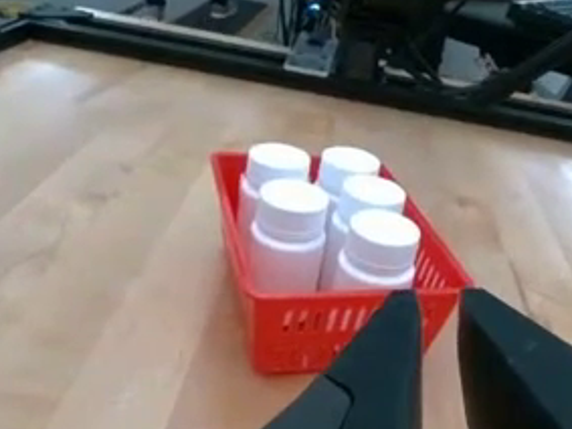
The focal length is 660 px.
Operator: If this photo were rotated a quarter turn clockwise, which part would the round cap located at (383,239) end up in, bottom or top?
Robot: Bottom
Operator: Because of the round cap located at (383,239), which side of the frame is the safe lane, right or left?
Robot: Left
